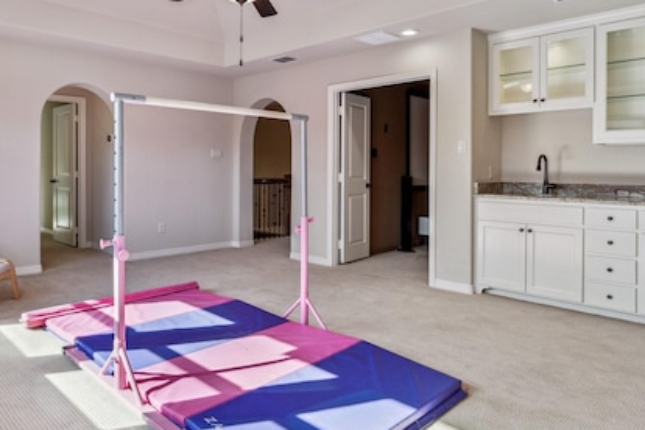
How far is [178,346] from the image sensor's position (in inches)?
119

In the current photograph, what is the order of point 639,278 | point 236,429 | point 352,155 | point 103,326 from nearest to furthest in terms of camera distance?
1. point 236,429
2. point 103,326
3. point 639,278
4. point 352,155

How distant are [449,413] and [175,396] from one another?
4.30 feet

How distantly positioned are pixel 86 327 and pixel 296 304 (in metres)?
1.47

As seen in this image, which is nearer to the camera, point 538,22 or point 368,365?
point 368,365

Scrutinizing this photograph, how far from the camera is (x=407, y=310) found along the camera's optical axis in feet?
13.5

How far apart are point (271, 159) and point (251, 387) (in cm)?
852

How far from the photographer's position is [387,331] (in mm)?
3593

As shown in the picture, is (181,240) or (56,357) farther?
(181,240)

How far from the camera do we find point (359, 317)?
3910mm

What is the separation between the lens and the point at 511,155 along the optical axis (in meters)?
5.09

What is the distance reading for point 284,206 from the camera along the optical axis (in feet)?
30.2

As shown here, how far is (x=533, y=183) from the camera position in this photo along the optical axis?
194 inches

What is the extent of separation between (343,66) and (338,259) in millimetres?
2297

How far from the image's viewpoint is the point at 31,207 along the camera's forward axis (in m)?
5.02

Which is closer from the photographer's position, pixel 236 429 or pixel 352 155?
pixel 236 429

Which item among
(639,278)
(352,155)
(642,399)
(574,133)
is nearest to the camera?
(642,399)

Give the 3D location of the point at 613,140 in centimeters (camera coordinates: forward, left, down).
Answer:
(420, -240, -63)

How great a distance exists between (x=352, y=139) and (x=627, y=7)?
2.97 meters

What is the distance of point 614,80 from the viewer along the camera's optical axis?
4.16 meters

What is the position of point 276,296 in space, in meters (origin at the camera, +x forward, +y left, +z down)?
(4.43, 0.43, 0.73)

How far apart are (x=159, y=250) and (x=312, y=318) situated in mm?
3185

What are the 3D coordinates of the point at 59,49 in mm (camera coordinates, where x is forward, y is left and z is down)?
(5005, 2912, -1835)
